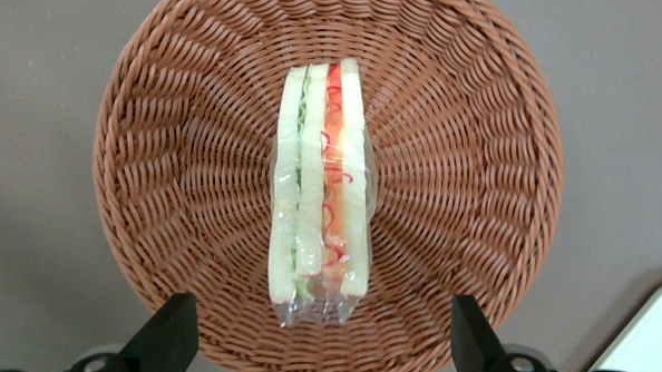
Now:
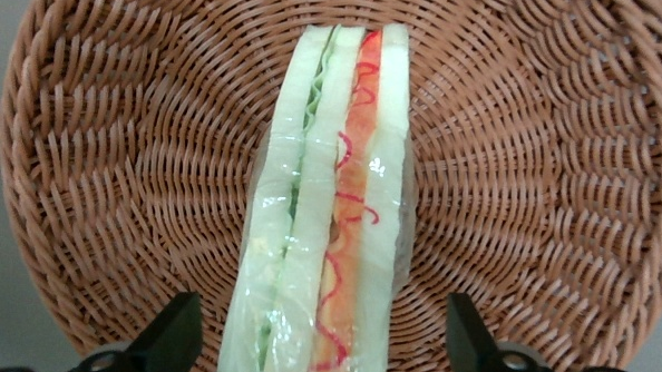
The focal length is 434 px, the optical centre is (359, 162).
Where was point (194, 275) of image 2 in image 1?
[232, 259]
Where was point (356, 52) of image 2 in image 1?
[325, 80]
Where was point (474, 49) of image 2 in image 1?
[405, 66]
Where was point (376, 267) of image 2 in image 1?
[354, 206]
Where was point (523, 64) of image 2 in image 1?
[441, 71]
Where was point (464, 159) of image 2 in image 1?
[411, 142]
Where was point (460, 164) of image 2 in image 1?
[409, 146]
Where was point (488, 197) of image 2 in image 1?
[434, 167]
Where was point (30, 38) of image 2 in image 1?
[111, 102]
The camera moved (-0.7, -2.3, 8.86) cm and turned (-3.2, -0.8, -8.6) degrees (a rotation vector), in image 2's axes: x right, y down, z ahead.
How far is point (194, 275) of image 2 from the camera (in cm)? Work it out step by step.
In image 1: (232, 259)
Lens distortion: small
Without the rotation = (232, 259) rotated by (3.2, 0.8, 8.6) degrees = (229, 214)
Shift in y = 214 - 275 = -61 px
Pixels from centre = 214 - 162 = 52 px
Depth = (focal length * move down - pixels from centre * move ahead) / shift = (434 * (-2.3) - 52 * 8.86) / (-61) = (-998.2 - 460.72) / (-61) = -1458.92 / (-61) = 23.9 cm
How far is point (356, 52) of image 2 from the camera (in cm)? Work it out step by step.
In image 1: (325, 80)
Lens distortion: small
Without the rotation = (325, 80) rotated by (3.2, 0.8, 8.6) degrees = (345, 51)
Shift in x = 345 - 356 = -11 px
Pixels from centre = 345 - 359 = -14 px
Depth = (focal length * move right - pixels from centre * move ahead) / shift = (434 * (-0.7) - (-14) * 8.86) / (-11) = (-303.8 - (-124.04)) / (-11) = -179.76 / (-11) = 16.3 cm
